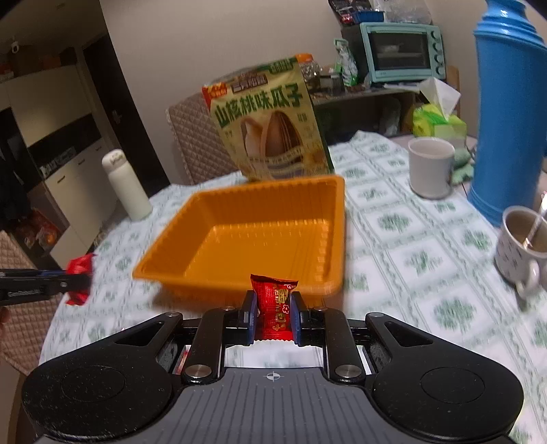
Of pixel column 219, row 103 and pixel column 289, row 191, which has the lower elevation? pixel column 289, row 191
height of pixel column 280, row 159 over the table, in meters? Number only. 0.07
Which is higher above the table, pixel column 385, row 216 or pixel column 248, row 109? pixel column 248, row 109
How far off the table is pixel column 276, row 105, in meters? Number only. 0.17
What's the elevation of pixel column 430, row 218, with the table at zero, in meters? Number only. 0.00
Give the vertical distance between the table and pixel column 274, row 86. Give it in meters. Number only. 0.21
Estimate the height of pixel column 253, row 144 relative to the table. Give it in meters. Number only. 0.11
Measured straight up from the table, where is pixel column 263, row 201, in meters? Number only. 0.04
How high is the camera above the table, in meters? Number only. 0.25
